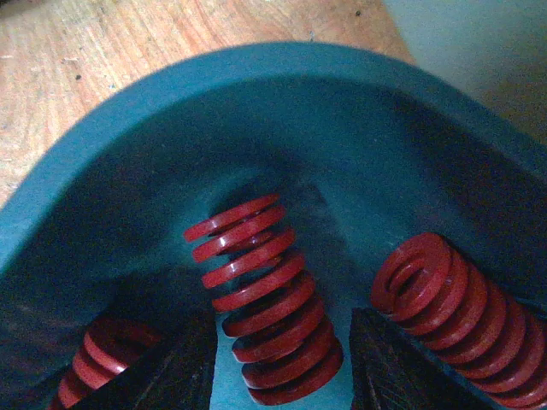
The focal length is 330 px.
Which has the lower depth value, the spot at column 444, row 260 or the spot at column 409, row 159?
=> the spot at column 409, row 159
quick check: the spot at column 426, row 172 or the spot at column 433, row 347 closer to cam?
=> the spot at column 426, row 172
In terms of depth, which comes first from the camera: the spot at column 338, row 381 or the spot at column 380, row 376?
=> the spot at column 380, row 376
